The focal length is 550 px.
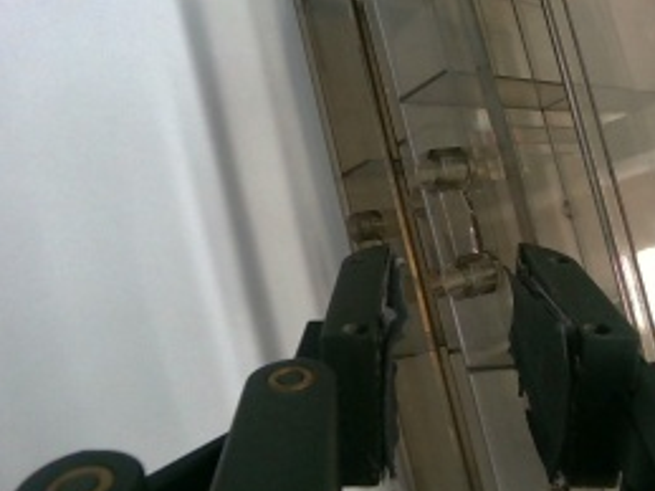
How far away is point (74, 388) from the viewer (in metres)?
0.159

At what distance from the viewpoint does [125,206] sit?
0.580ft

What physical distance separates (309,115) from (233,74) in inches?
1.23

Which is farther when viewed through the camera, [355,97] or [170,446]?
[355,97]

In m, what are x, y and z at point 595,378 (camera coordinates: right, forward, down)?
(0.036, 0.070, 0.018)

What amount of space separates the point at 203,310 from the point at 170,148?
53 millimetres

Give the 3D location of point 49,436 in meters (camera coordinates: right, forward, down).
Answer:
(-0.072, 0.154, 0.050)

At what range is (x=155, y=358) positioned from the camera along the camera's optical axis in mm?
171

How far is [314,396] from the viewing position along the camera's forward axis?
0.223 ft

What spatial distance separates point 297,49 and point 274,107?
29 mm

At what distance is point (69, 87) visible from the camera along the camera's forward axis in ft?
0.579

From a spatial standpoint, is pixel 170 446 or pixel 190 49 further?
pixel 190 49

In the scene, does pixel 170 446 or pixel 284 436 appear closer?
pixel 284 436

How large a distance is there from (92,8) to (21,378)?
113 millimetres

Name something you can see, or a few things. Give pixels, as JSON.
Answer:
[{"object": "small clear knob", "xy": [469, 277]}]

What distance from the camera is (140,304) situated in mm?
172

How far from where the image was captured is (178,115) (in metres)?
0.191

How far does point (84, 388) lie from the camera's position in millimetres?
160
